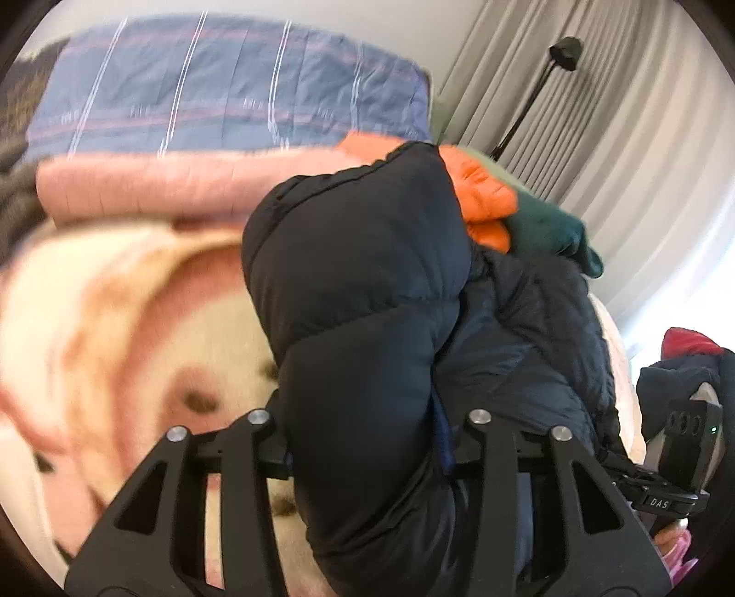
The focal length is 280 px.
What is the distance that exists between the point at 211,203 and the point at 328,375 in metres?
0.205

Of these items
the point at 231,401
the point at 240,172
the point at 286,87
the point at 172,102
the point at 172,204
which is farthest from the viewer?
the point at 286,87

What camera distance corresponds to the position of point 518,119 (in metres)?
0.845

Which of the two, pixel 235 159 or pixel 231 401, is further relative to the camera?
pixel 235 159

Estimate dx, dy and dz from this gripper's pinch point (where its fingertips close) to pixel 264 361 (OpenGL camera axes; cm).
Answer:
(-6.3, -0.8, -3.2)

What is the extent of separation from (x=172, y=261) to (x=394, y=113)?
2.775 ft

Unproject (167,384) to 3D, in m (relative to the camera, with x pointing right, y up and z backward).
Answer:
(-0.114, -0.053, -0.126)

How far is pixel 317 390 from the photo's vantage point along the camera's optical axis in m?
0.077

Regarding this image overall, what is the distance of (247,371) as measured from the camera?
15.3 centimetres

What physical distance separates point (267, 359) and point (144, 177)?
0.212 metres

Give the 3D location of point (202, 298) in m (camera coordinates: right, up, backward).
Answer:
(-0.117, -0.004, -0.177)

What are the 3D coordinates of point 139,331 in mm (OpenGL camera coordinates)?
(-148, -25, -138)

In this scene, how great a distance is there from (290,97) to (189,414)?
75.6 centimetres

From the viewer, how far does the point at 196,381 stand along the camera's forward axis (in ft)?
0.445

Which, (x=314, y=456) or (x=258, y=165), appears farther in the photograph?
(x=258, y=165)

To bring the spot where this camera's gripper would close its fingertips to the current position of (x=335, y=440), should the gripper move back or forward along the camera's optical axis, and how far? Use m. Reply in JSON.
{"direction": "back", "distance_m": 0.056}

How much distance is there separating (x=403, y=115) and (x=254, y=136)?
0.499 meters

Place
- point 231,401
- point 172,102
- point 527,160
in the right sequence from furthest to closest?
point 527,160
point 172,102
point 231,401

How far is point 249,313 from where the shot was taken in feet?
0.604

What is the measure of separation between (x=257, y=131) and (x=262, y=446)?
2.303 feet

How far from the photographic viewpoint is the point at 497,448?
0.060m

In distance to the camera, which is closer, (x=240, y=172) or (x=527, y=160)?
(x=240, y=172)

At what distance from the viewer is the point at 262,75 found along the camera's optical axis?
540mm

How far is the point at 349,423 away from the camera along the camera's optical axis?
0.075m

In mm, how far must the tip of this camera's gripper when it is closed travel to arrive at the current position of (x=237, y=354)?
85

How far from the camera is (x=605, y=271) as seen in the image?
735 millimetres

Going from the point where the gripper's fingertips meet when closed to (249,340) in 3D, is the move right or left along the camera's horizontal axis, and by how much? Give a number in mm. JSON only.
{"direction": "left", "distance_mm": 75}
